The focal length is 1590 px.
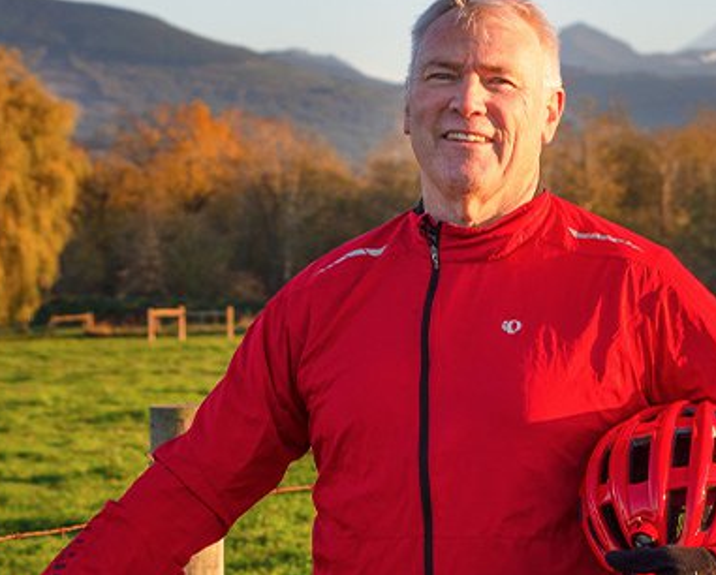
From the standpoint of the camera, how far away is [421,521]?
2561 millimetres

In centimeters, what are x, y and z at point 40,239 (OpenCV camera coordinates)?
(-961, -143, 4988)

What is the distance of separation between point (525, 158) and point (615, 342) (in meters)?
0.36

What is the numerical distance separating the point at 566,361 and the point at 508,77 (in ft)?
1.65

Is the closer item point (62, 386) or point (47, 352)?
point (62, 386)

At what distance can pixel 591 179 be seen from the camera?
63614mm

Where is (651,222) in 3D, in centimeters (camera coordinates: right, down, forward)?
(1272, -284, 6861)

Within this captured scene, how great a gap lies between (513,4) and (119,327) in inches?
1885

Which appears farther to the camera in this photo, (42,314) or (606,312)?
(42,314)

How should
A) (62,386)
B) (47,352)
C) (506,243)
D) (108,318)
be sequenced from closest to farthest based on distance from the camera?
(506,243), (62,386), (47,352), (108,318)

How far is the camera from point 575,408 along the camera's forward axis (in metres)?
2.56

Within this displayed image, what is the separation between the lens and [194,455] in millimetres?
2886

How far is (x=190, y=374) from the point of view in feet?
97.4

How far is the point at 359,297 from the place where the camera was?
276 cm

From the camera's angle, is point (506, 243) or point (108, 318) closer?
point (506, 243)

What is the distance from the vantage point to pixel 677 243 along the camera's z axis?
66718 millimetres

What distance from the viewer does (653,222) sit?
68597 mm

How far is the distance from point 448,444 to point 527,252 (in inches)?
14.6

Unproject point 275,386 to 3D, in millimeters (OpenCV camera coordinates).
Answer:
(-147, 177, 2882)

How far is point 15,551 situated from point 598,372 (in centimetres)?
1169

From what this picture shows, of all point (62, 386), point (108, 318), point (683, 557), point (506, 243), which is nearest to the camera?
point (683, 557)

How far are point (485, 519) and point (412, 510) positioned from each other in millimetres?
123

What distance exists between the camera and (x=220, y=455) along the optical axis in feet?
9.46
